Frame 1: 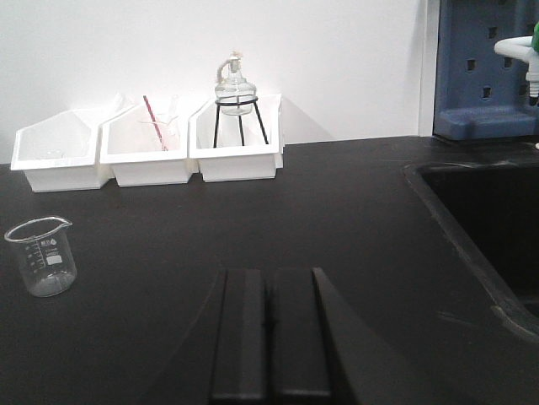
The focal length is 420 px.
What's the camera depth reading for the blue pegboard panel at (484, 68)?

0.822 metres.

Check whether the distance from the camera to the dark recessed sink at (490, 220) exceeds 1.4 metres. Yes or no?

No.

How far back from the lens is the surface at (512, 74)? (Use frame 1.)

0.825 metres.

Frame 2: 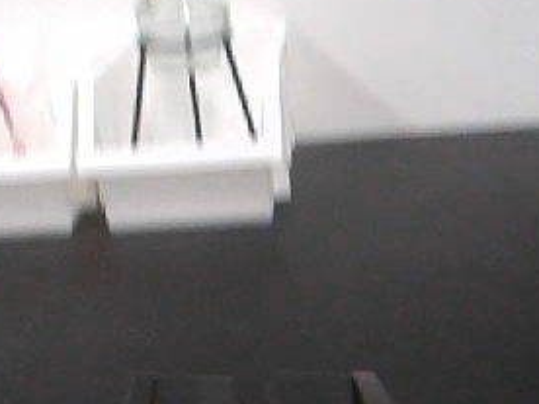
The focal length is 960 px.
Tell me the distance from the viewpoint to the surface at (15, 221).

0.755 metres.

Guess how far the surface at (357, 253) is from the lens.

0.673 metres.

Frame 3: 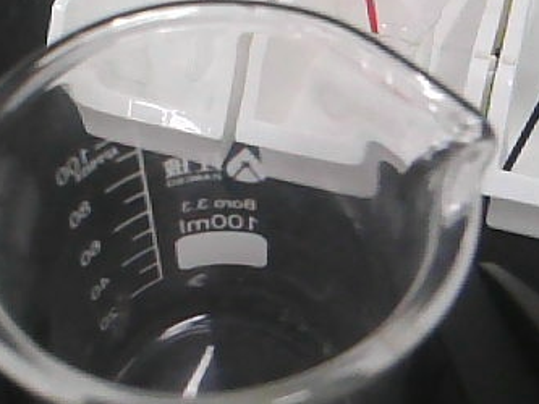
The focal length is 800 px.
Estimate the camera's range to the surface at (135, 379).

0.142 metres.

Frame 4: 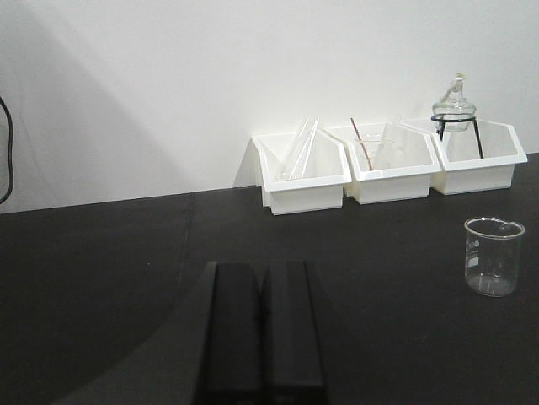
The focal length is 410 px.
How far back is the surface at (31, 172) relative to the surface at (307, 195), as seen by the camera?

0.141 metres.

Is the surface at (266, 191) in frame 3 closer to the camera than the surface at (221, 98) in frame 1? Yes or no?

Yes.

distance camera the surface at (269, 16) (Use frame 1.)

0.834 metres.

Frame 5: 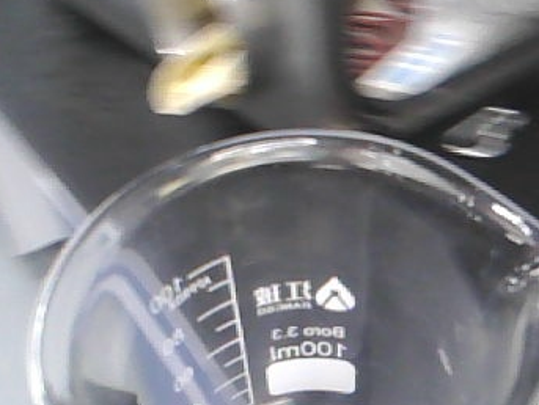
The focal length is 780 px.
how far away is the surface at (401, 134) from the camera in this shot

0.680 metres.

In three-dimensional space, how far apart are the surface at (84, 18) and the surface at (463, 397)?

1.002 metres.

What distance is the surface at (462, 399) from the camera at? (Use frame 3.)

0.091 metres.

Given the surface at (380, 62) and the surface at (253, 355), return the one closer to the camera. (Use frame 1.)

The surface at (253, 355).

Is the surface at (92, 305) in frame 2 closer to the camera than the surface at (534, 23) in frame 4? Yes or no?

Yes.

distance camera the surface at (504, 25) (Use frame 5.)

0.745 metres.

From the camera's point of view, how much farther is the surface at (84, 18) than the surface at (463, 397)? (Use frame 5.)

0.928 metres.

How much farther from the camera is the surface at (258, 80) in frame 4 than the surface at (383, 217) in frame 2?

0.156 metres.

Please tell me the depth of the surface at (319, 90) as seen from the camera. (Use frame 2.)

0.926 metres.

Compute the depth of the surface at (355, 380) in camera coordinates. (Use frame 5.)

0.140 metres.

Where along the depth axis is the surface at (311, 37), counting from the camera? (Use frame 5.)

0.601 metres.

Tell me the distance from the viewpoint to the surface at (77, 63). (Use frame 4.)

0.838 metres.

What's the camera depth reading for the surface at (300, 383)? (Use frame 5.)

0.145 metres.

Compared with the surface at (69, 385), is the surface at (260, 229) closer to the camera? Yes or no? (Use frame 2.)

No.

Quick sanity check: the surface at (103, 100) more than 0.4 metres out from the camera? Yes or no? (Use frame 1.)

Yes.

